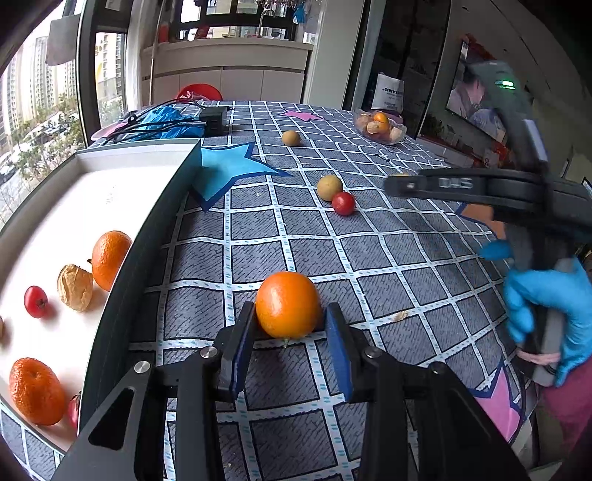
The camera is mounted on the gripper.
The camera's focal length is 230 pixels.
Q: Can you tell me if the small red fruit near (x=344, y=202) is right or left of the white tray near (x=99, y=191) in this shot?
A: Right
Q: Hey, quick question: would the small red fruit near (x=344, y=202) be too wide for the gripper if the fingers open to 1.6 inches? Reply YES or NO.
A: NO
